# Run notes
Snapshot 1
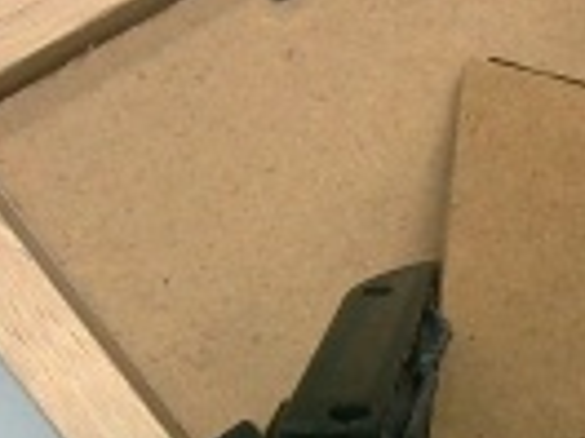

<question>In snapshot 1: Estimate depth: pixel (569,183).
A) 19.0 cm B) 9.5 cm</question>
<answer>B</answer>
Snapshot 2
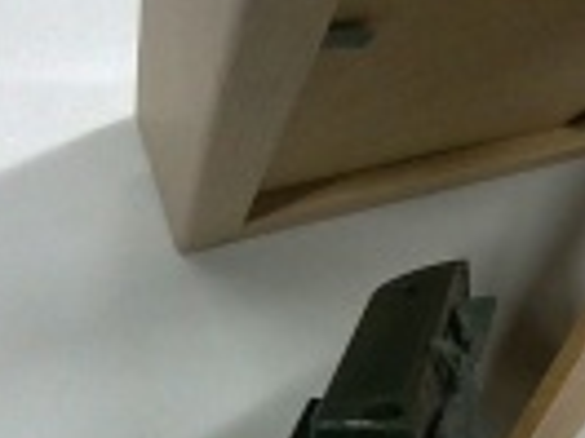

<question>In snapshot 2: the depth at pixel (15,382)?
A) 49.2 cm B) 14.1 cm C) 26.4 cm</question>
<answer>B</answer>
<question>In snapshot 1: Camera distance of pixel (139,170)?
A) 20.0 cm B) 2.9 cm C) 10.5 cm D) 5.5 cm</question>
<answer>C</answer>
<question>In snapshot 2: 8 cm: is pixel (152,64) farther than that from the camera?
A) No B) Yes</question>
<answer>B</answer>
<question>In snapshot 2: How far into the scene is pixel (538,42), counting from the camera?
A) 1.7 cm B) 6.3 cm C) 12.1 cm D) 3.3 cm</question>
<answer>C</answer>
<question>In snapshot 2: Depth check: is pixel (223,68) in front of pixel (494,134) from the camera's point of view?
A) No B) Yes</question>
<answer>B</answer>
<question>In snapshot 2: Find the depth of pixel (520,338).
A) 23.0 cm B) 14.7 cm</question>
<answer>B</answer>
